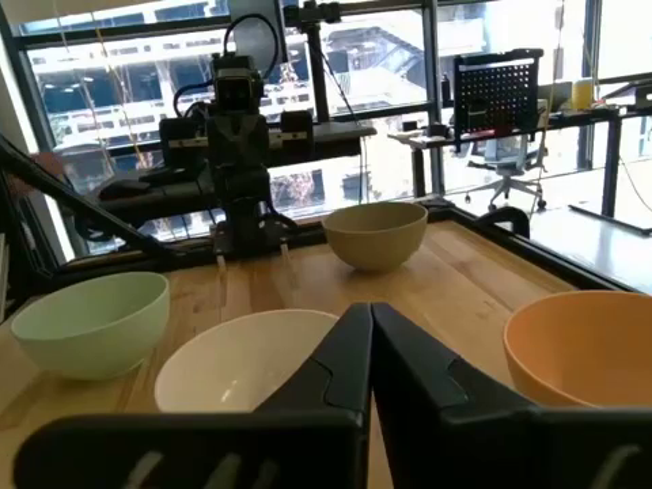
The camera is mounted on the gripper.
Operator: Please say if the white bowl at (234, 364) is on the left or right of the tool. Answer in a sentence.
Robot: Aligning the TCP with the white bowl at (234, 364) requires a shift to the left.
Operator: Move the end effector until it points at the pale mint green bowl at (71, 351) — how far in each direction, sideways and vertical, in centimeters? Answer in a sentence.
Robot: Aligning the claw with the pale mint green bowl at (71, 351) in the gripper's own frame takes 25.6 centimeters to the left and 18.1 centimeters down.
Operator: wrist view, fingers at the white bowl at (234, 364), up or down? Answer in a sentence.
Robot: Seen from the hand camera, aiming at the white bowl at (234, 364) calls for a shift down.
